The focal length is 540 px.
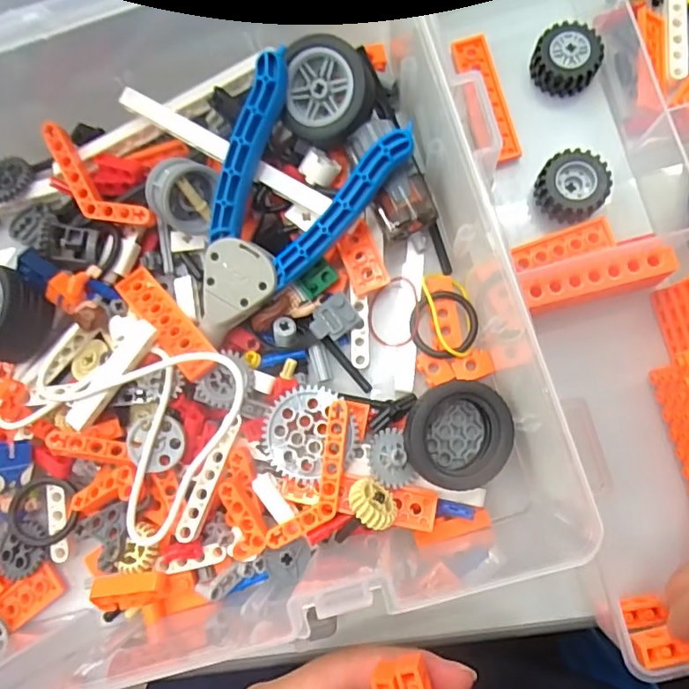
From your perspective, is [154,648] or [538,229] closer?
[154,648]

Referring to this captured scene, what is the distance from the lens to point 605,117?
252 mm

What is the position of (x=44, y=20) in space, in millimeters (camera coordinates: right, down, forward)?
(-115, -124, 208)

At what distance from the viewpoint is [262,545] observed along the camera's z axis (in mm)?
220

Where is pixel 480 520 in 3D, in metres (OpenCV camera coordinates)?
(0.056, 0.073, 0.224)

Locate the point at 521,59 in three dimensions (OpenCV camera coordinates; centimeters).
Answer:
(8.5, -13.8, 26.1)

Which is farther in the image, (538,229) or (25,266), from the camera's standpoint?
(538,229)

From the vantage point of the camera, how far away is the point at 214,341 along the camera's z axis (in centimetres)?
23.1

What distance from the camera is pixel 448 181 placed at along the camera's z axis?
23.7 cm

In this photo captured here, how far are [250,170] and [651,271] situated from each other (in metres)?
0.169

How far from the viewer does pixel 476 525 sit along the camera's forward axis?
22.5cm

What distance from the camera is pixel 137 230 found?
25.0 cm

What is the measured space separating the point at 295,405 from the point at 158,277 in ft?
0.295

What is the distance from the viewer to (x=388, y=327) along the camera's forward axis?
25.3 cm

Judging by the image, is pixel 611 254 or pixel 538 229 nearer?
pixel 611 254

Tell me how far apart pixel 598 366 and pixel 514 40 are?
16.2cm

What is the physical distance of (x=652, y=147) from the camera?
245 millimetres

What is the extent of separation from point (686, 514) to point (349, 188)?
19.4 cm

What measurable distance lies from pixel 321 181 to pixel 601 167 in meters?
0.122

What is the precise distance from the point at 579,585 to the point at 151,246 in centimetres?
24.1

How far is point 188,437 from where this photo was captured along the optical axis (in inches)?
8.96
